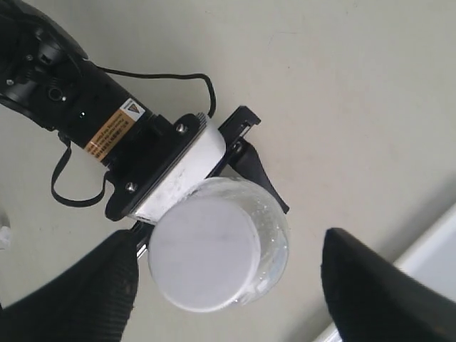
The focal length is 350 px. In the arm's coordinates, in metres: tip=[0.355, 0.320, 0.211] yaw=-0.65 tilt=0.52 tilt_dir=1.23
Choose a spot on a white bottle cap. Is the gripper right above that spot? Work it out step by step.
White bottle cap: pixel (203, 252)
Going straight down, the gripper lands at: (232, 255)
Gap right in the image ≈ -0.010 m
Gap up in the image ≈ 0.001 m
Image right, in the arm's axes = (cos(yaw), sin(yaw)) = (cos(-0.65), sin(-0.65)) = (0.796, -0.605)
Image up, in the arm's axes = (-sin(yaw), cos(yaw)) = (0.605, 0.796)
Move = gap right × image right + gap up × image up = -0.010 × (0.796, -0.605) + 0.001 × (0.605, 0.796) = (-0.007, 0.007) m
Goal = tip + move = (0.355, 0.320) + (-0.007, 0.007) = (0.348, 0.327) m
Length of the move = √((-0.007)² + 0.007²) = 0.010 m
Lined up (within 0.02 m)? 0.010 < 0.02, so yes
